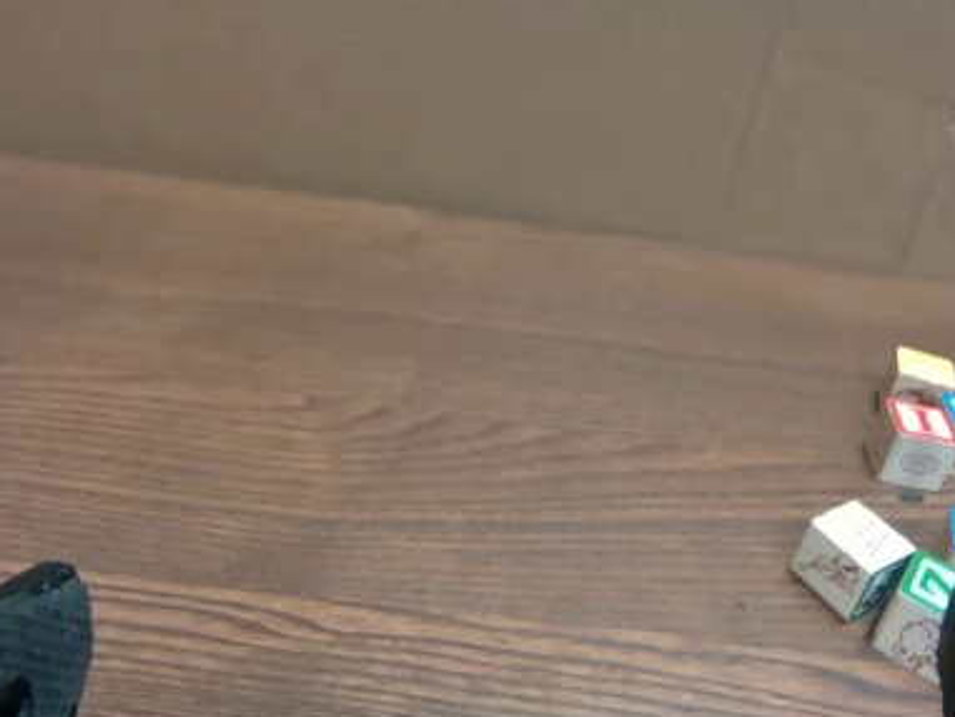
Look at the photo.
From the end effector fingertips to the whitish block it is 26 centimeters.
